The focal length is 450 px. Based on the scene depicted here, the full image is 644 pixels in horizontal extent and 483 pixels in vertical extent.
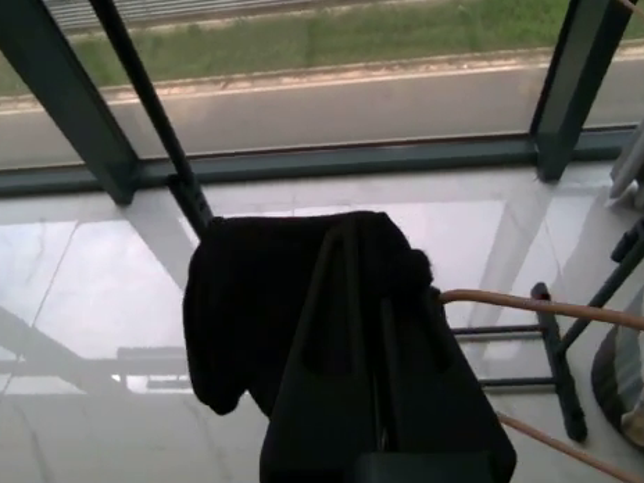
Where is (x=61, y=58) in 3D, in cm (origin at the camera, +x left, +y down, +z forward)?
(72.0, -50.6, 124.1)

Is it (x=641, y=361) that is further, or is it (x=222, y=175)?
(x=222, y=175)

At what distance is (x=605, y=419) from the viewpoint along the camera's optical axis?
3.441ft

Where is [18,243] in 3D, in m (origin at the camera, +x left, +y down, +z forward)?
(1.011, 0.007, 1.490)

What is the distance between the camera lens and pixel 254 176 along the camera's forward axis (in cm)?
154.2

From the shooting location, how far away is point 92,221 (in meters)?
1.514

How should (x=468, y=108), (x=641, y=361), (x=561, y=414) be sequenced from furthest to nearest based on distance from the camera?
(x=468, y=108)
(x=561, y=414)
(x=641, y=361)

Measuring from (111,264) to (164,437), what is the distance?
580 millimetres

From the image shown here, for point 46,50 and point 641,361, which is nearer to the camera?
point 641,361

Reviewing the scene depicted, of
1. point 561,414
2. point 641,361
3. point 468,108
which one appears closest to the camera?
point 641,361

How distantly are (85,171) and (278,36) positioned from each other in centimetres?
85.5

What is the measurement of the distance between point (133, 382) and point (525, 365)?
3.349 feet

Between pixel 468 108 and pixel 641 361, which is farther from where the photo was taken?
pixel 468 108

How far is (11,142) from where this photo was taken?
1.512 m

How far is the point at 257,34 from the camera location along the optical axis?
3.965 feet

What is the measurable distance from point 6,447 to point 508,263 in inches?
56.37

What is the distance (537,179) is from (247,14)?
3.311ft

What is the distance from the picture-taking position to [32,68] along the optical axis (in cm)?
117.0

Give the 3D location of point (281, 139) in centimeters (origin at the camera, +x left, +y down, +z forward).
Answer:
(13.7, -34.2, 151.7)

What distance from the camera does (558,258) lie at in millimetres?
1292

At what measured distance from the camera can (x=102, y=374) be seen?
121.9cm

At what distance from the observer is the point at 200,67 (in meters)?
1.295

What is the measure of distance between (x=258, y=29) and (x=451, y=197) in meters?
0.758
